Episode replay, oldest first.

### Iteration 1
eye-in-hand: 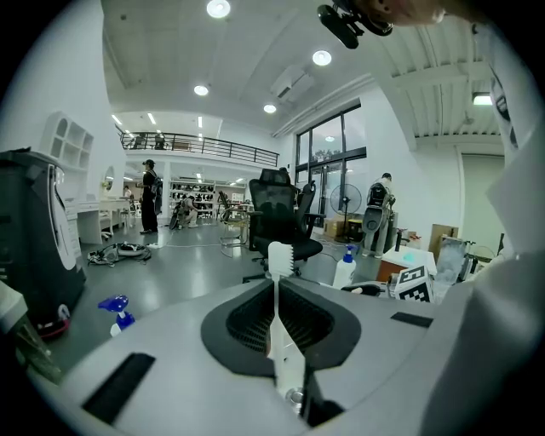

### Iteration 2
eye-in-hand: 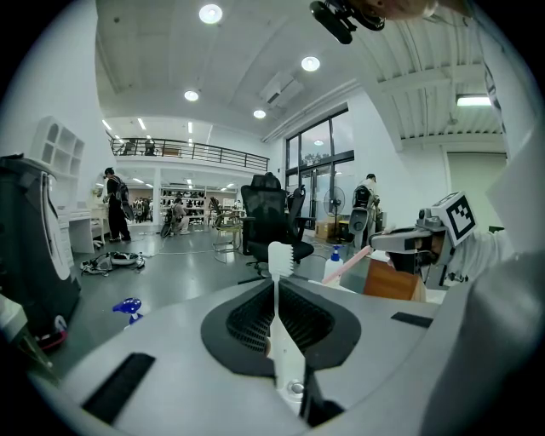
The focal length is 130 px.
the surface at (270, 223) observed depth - 4.3 feet
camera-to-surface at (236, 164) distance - 19.6 feet
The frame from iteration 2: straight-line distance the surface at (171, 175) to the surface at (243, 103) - 14.8 feet
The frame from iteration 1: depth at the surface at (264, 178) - 4.1 feet
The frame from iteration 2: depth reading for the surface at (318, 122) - 14.9 feet
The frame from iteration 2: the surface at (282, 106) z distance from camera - 15.8 feet
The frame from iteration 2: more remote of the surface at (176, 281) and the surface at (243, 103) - the surface at (243, 103)
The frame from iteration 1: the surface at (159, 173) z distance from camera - 14.5 feet
